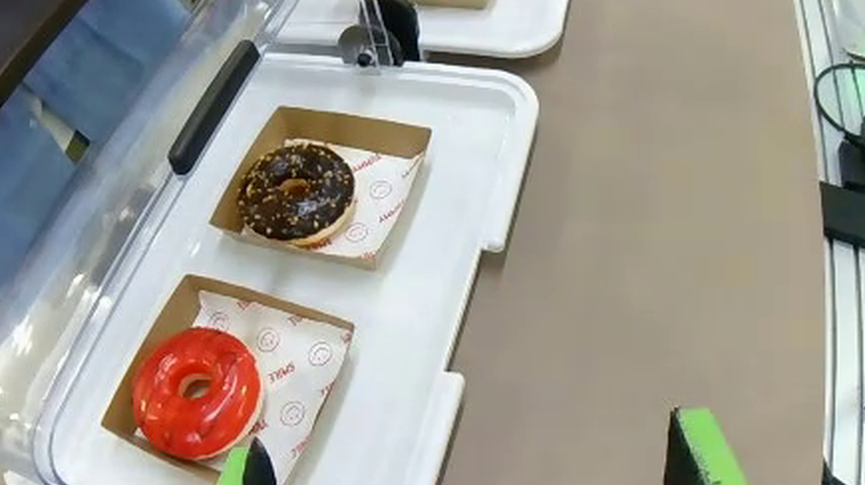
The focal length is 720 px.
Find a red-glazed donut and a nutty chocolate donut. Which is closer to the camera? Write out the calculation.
Red-glazed donut: pixel (193, 430), depth ≈ 43.7 cm
Nutty chocolate donut: pixel (295, 201), depth ≈ 54.5 cm
Compare the depths: 43.7 < 54.5
Closer: red-glazed donut
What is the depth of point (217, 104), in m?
0.374
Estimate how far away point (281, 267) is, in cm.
54.0
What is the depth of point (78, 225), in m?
0.350
